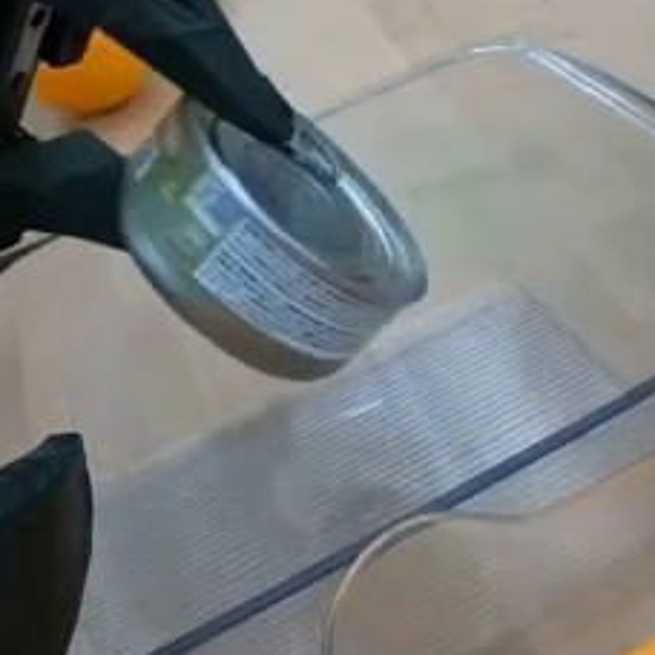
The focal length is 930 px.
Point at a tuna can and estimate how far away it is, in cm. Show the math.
Position in the image: (271, 242)
Endpoints: (157, 130), (369, 341)
Size in pixels = √((369 − 157)² + (341 − 130)²) = 299 px
Actual size ≈ 7.5 cm
Depth = focal length × actual size / size in pixels = 930 × 7.5 / 299 = 23.3 cm
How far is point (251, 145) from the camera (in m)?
0.234
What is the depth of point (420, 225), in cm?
41.3
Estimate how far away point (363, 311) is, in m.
0.232
